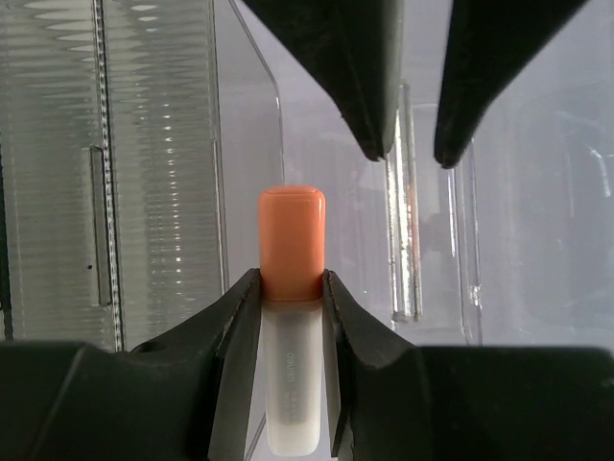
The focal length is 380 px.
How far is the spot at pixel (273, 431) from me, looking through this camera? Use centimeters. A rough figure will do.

15 centimetres.

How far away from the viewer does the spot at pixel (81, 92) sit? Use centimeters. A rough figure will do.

17 centimetres.

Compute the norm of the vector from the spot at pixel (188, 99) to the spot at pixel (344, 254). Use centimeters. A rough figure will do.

21 centimetres.

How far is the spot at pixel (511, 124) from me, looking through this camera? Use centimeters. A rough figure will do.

41 centimetres.

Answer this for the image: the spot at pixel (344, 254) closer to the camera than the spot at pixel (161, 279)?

No.

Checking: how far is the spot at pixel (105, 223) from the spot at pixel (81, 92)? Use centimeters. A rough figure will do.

6 centimetres.

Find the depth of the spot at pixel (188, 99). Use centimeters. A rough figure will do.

17 centimetres.

